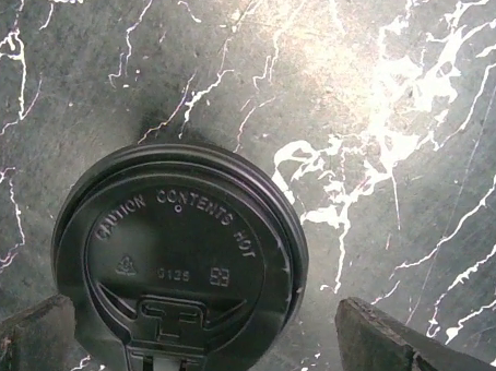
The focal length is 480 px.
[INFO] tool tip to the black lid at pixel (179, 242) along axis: 0.7 inches
